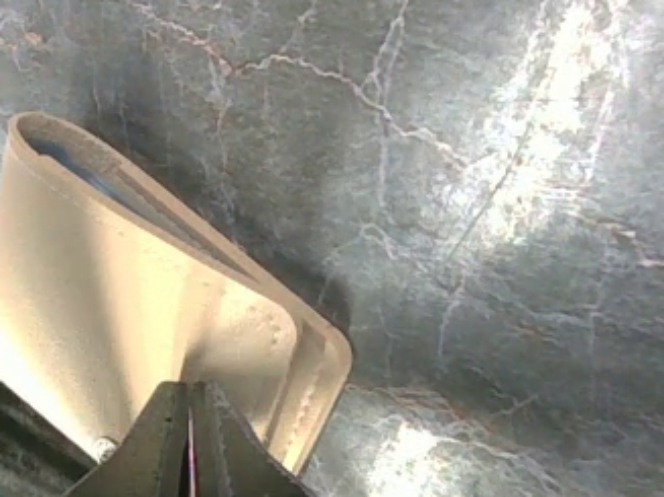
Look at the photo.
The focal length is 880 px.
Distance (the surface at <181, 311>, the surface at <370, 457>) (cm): 4.0
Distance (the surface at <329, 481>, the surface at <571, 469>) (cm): 4.6
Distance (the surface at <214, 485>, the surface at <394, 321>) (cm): 5.0
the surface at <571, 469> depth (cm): 12.5
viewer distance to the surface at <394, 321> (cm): 13.6
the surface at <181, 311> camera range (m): 0.148
